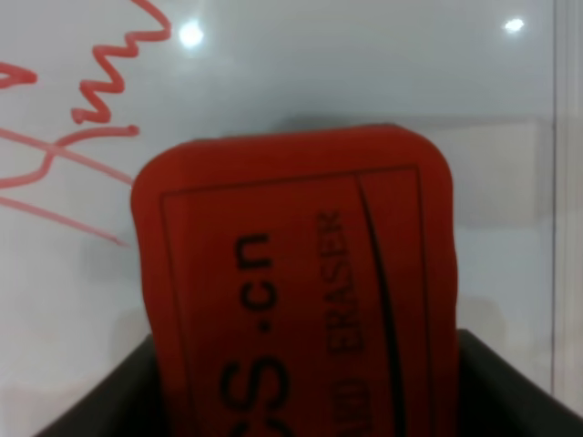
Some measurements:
Question: Estimate the extra distance from the camera to the point at 112,213 compared with the eraser seen at 301,273. (Unit: meters)
Answer: 0.055 meters

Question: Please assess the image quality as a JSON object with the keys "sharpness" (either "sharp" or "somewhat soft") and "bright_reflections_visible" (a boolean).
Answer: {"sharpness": "somewhat soft", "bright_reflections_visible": true}

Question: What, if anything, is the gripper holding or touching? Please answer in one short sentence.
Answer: The gripper appears to be holding a red board eraser.

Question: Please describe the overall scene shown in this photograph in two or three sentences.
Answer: A red board eraser with dark printed lettering is seen close up in front of a glossy, pale whiteboard. Red marker lines, some of them zigzagging, are drawn on the board at the left. Dark gripper parts are partly visible at the lower edges of the view.

